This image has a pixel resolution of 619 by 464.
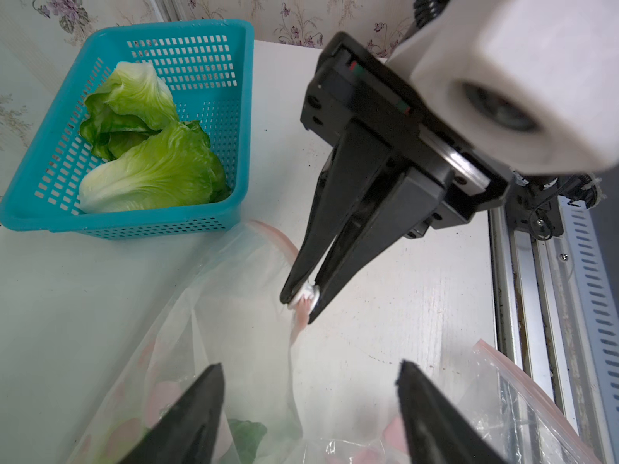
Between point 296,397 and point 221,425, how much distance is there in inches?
3.18

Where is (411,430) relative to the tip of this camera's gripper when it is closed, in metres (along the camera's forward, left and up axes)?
(-0.012, -0.032, -0.011)

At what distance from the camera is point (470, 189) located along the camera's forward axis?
118 millimetres

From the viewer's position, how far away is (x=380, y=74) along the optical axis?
0.342ft

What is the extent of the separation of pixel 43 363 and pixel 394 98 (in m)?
0.450

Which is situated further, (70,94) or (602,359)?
(70,94)

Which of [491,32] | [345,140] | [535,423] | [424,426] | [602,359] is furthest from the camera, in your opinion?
[602,359]

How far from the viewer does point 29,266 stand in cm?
36.5

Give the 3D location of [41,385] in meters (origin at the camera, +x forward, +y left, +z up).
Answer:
(0.302, 0.305, -0.164)

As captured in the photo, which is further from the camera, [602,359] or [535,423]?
[602,359]

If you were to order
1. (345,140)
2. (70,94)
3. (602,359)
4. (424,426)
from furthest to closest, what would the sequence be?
(70,94) → (602,359) → (345,140) → (424,426)

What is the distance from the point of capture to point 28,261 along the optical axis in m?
0.369

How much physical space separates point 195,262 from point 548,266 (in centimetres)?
48.0

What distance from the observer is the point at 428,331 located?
317mm

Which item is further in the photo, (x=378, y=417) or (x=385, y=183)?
(x=378, y=417)

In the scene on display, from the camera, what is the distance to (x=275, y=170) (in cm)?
42.7

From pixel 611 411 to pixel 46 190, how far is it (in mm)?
682

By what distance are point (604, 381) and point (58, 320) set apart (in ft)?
2.134

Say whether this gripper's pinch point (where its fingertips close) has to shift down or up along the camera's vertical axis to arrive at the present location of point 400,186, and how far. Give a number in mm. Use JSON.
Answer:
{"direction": "up", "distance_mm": 66}

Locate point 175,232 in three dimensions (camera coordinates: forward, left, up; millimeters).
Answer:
(367, 188, 0)

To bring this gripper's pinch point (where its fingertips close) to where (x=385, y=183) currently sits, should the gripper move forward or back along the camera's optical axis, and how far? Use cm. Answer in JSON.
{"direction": "forward", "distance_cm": 2.0}

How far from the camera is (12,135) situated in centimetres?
41.6

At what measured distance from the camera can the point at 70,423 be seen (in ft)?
0.939

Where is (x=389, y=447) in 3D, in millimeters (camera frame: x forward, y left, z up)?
(270, -82, -208)

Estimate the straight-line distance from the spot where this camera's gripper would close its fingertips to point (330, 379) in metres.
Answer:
0.230

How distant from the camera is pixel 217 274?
1.157ft

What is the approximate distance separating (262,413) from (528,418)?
0.286m
